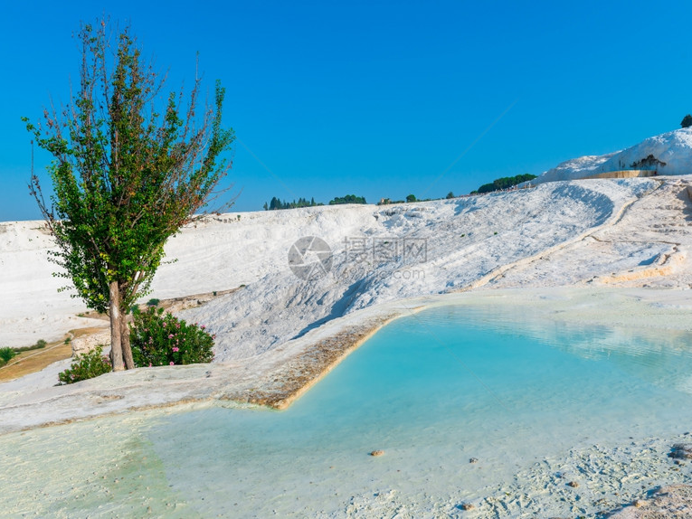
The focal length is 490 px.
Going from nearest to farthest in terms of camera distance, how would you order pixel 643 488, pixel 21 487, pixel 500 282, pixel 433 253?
pixel 643 488 < pixel 21 487 < pixel 500 282 < pixel 433 253

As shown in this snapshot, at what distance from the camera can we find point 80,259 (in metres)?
8.80

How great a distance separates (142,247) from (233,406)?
13.8 feet

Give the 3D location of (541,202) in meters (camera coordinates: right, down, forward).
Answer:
(10.35, -3.04, 25.89)

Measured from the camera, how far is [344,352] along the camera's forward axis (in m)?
7.60

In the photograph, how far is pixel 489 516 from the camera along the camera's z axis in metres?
3.20

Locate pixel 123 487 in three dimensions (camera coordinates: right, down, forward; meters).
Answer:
(-1.77, 1.82, 3.97)

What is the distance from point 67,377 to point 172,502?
6.94 metres

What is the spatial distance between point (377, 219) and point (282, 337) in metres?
22.8

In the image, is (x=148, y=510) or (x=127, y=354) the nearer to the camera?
(x=148, y=510)

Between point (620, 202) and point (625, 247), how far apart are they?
22.3 feet

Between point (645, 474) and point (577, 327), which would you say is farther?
point (577, 327)

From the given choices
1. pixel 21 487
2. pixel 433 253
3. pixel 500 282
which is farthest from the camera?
pixel 433 253

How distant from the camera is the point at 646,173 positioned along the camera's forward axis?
108 ft

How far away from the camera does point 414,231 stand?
27.4 meters

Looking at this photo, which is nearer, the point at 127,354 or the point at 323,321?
the point at 127,354

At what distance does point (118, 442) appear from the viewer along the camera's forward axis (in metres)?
4.86

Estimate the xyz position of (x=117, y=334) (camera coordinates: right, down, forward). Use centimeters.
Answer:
(-405, 132, 885)

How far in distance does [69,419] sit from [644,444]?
18.7ft

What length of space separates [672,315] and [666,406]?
15.8 ft

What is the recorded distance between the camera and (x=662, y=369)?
6047mm

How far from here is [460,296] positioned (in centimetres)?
1221

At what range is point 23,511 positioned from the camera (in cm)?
370
